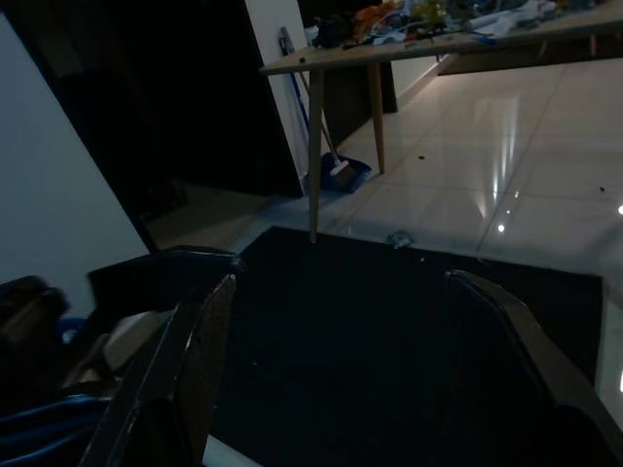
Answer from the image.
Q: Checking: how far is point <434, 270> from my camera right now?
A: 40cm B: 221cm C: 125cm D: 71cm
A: C: 125cm
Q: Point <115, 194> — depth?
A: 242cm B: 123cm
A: B: 123cm
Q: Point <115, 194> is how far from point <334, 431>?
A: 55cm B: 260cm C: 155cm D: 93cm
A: D: 93cm
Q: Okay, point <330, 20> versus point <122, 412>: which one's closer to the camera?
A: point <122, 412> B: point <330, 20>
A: A: point <122, 412>
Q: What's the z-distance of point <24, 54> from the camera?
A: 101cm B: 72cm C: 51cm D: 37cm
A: A: 101cm
